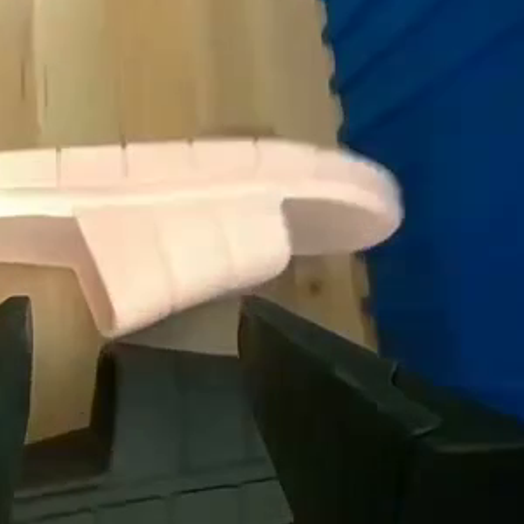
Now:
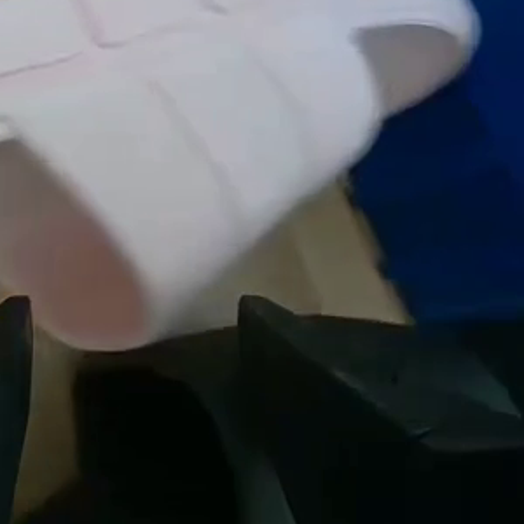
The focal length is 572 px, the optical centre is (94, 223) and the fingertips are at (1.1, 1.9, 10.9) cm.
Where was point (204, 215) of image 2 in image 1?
[153, 281]
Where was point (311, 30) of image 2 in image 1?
[252, 195]
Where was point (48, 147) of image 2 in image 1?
[88, 226]
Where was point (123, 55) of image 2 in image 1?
[138, 189]
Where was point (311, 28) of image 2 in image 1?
[252, 194]
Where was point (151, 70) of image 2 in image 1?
[151, 200]
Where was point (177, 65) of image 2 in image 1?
[165, 200]
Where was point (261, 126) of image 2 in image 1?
[200, 243]
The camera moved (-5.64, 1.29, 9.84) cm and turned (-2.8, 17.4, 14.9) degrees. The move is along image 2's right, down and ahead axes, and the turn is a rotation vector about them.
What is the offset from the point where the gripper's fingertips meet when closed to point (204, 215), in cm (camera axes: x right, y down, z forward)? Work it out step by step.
In image 1: (153, 281)
Lens distortion: small
Corrected for the turn = (153, 281) rotated by (2.8, -17.4, -14.9) degrees = (-11, 259)
Parallax in x = -11 - 204 = -215 px
Pixels from centre = -11 - 94 = -105 px
Depth = (focal length × move right - pixels from centre × move ahead) / parallax = (572 × (-5.64) - (-105) × 9.84) / (-215) = (-3226.08 - (-1033.2)) / (-215) = -2192.88 / (-215) = 10.2 cm
Right of the camera = (x - centre x) × depth / focal length = (204 - 94) × 10.2 / 572 = 2.0 cm
Down from the camera = (y - centre y) × depth / focal length = (215 - 223) × 10.2 / 572 = -0.1 cm
From the fingertips = (right, down, depth) - fingertips = (2.0, -0.1, 10.2) - (1.1, 1.9, 10.9) = (0.9, -2.0, -0.7) cm
Is that point where the fingertips would close? no
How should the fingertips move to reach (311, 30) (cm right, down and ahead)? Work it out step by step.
In image 1: (252, 195)
Lens distortion: small
Corrected for the turn = (252, 195) rotated by (2.8, -17.4, -14.9) degrees = (61, 152)
Parallax in x = 61 - 311 = -250 px
Pixels from centre = 61 - 94 = -33 px
Depth = (focal length × move right - pixels from centre × move ahead) / parallax = (572 × (-5.64) - (-33) × 9.84) / (-250) = (-3226.08 - (-324.72)) / (-250) = -2901.36 / (-250) = 11.6 cm
Right of the camera = (x - centre x) × depth / focal length = (311 - 94) × 11.6 / 572 = 4.4 cm
Down from the camera = (y - centre y) × depth / focal length = (30 - 223) × 11.6 / 572 = -3.9 cm
From the fingertips = (right, down, depth) - fingertips = (4.4, -3.9, 11.6) - (1.1, 1.9, 10.9) = (3.3, -5.8, 0.7) cm
Is that point where the fingertips would close? no
